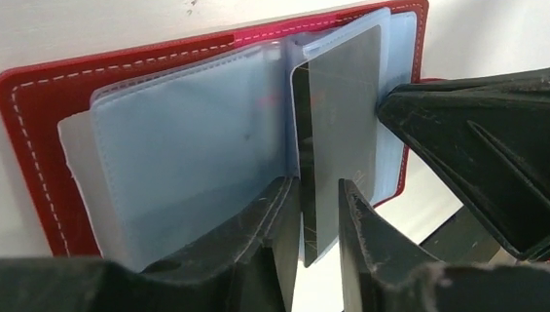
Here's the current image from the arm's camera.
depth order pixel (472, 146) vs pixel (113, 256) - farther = pixel (472, 146)
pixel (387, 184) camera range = 8.4 in
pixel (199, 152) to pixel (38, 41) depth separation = 1.2 in
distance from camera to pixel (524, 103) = 5.5 in
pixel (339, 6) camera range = 5.9 in
